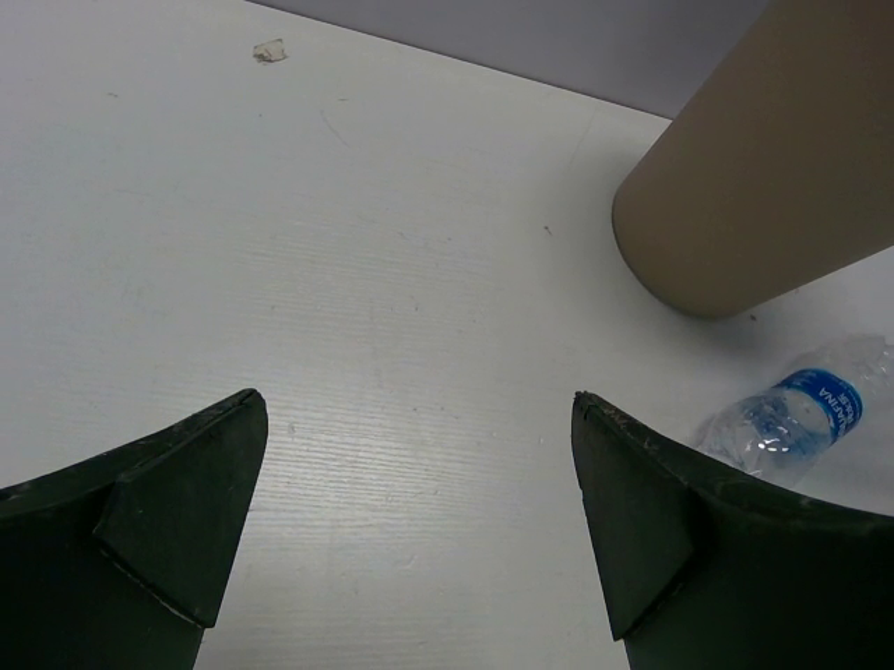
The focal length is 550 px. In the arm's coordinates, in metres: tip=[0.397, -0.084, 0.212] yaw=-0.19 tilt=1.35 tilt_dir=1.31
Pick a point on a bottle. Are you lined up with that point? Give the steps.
Bottle: pixel (774, 433)
Where the gripper would land if lowered straight down: (320, 510)
Error right in the image ≈ 0.302 m
Error up in the image ≈ 0.059 m
Image right, in the arm's axes = (cos(yaw), sin(yaw)) = (cos(-0.19), sin(-0.19)) = (0.982, -0.189)
Image up, in the arm's axes = (-sin(yaw), cos(yaw)) = (0.189, 0.982)
Move = error right × image right + error up × image up = 0.302 × (0.982, -0.189) + 0.059 × (0.189, 0.982) = (0.308, 0.001) m
Goal = tip + move = (0.397, -0.084) + (0.308, 0.001) = (0.705, -0.083) m
Length of the move = √(0.308² + 0.001²) = 0.308 m
Lined up (within 0.02 m)? 0.308 ≥ 0.02, so no
